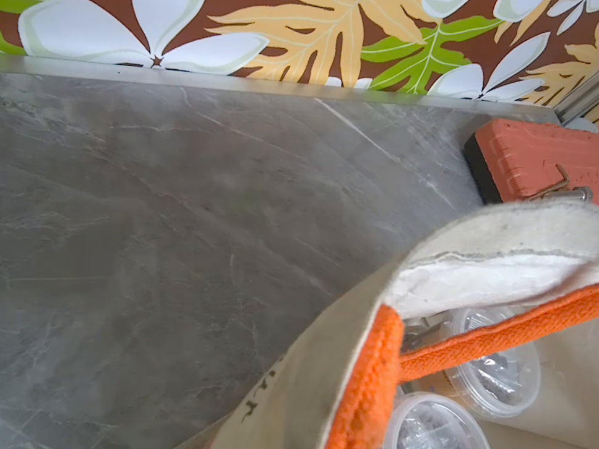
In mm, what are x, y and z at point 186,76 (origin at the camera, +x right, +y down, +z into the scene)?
(-117, -141, 440)

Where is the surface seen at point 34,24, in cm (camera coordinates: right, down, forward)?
(-22.8, -15.9, 36.6)

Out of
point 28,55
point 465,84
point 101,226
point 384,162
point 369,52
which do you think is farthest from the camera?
point 465,84

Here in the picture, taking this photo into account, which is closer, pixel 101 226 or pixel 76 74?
pixel 101 226

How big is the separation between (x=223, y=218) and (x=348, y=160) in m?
0.170

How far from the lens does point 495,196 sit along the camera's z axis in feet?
1.715

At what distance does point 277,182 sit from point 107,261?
0.174 m

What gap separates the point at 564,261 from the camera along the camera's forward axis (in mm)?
172

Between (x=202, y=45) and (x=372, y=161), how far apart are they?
8.53 inches

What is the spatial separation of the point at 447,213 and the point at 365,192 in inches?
4.62

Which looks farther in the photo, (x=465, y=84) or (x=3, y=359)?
(x=465, y=84)

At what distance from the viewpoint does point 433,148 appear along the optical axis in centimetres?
55.0

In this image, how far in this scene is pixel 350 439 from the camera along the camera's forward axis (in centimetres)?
8.0

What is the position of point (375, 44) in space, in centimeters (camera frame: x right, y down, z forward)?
(9.0, -19.9, 51.8)

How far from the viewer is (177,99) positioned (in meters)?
0.408

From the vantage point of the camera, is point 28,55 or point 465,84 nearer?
point 28,55

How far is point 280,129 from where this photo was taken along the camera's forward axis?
1.468 feet

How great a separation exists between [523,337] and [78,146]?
0.339 meters

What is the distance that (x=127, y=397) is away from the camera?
270mm

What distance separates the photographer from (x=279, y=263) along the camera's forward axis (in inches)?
14.60

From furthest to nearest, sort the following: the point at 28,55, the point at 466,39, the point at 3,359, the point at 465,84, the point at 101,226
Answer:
the point at 465,84, the point at 466,39, the point at 28,55, the point at 101,226, the point at 3,359

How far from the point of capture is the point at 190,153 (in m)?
0.384

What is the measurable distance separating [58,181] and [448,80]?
53.2cm
